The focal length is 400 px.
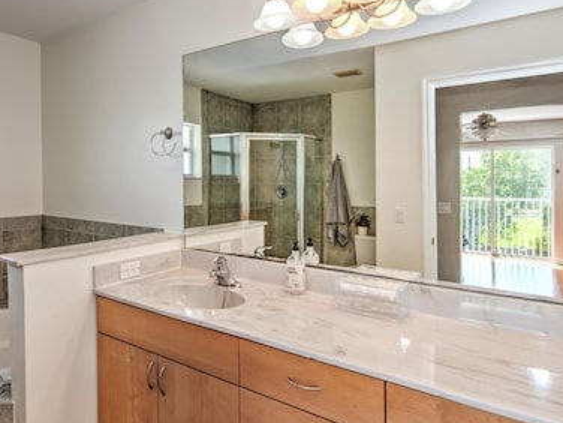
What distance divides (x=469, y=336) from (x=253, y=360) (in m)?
0.67

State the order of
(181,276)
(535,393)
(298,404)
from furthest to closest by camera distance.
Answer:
(181,276)
(298,404)
(535,393)

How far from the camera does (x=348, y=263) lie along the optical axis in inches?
68.6

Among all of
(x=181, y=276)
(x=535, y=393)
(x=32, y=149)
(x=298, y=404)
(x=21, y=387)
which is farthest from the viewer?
(x=32, y=149)

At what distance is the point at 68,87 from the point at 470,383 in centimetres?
291

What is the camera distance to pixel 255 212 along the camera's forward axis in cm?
208

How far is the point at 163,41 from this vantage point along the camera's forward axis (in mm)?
2155

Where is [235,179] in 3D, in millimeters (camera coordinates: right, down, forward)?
(-262, -185, 2151)

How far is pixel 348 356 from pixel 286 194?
3.16 feet

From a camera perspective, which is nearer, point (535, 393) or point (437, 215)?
point (535, 393)

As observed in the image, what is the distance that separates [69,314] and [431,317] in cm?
145

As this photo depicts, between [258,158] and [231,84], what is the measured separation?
1.36 feet

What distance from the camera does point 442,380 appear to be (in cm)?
106

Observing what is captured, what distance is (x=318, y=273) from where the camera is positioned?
176cm

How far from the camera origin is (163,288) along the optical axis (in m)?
1.83

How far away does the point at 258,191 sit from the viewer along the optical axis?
6.87ft

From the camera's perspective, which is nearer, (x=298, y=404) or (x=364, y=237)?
(x=298, y=404)

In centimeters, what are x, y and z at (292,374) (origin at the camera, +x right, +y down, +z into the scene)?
(2, 47, 124)

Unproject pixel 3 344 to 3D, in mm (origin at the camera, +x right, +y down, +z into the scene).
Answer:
(-1812, 854, 2485)

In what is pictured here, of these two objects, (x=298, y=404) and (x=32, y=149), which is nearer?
(x=298, y=404)

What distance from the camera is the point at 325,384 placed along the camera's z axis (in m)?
1.18

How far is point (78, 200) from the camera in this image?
8.94ft

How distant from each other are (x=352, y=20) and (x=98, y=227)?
6.80 ft
